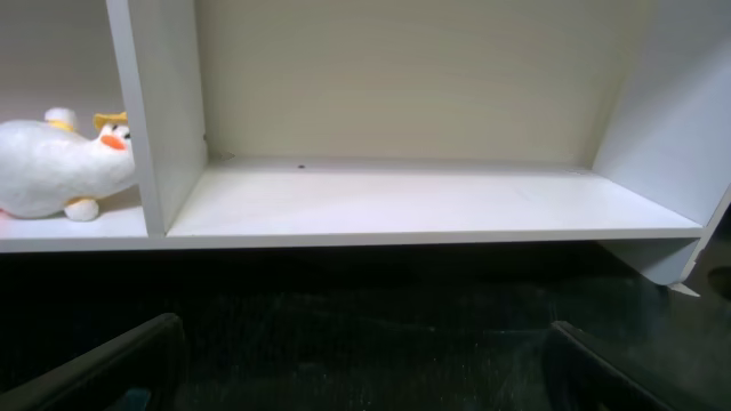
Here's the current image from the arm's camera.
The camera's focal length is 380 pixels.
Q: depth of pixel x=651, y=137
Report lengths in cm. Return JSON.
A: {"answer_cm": 45.2}
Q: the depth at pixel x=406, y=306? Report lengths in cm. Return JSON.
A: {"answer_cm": 38.2}
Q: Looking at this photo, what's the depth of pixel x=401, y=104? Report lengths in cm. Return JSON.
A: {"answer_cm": 46.7}
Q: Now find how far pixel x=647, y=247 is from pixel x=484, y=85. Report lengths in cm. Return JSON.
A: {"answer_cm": 28.1}
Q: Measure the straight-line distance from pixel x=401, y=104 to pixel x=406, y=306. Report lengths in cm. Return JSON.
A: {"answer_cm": 24.6}
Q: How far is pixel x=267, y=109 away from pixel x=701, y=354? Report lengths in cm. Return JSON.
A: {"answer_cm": 50.8}
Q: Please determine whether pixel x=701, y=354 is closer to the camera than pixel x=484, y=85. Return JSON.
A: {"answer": true}
